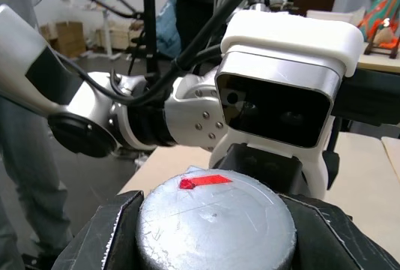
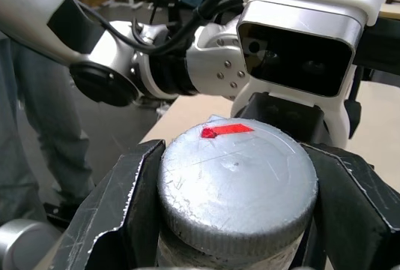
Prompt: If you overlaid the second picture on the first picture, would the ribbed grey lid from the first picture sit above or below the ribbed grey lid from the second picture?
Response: below

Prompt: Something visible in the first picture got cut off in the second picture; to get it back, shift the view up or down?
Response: up

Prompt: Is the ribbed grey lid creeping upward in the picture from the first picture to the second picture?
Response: yes

